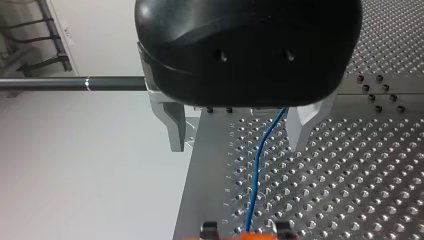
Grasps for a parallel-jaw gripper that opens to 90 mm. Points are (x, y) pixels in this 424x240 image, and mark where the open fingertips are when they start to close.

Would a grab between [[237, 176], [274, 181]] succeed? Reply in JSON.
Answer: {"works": true}

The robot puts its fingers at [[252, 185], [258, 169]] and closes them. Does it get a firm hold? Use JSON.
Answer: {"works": false, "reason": "too_narrow"}

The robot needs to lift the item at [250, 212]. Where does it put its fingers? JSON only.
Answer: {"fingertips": [[244, 175], [268, 178]]}

